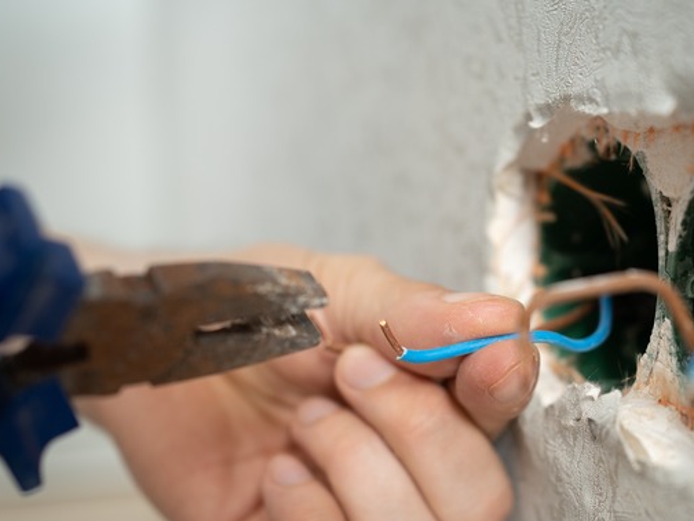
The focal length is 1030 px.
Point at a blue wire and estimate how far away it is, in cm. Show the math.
Position in the image: (533, 335)
Edges: (398, 357), (610, 324)
Apparent size = sqrt((610 - 398)**2 + (357 - 324)**2) = 215 px
Real size ~ 4.7 cm
Depth = focal length * real size / apparent size = 1030 * 4.7 / 215 = 22.5 cm
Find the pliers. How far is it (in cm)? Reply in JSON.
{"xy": [98, 330], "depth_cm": 19.1}
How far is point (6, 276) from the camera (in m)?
0.17
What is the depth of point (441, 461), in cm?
23.6
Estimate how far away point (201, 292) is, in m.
0.20
